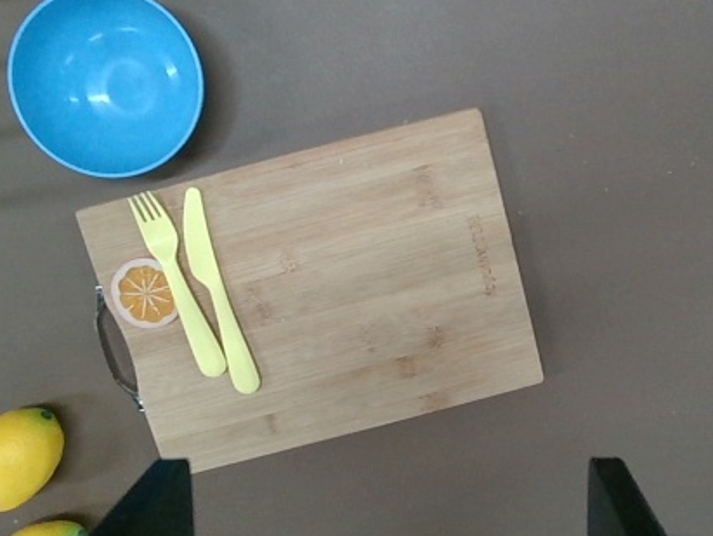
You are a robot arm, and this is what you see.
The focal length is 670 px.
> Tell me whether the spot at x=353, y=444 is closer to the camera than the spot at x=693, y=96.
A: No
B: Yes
A
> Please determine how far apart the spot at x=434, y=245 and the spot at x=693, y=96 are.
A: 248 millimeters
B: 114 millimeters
A
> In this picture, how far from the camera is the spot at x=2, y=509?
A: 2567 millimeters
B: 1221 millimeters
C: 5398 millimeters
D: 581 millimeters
D
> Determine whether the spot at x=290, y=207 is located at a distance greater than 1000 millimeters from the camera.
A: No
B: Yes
A
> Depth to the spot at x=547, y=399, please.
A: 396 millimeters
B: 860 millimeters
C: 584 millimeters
C
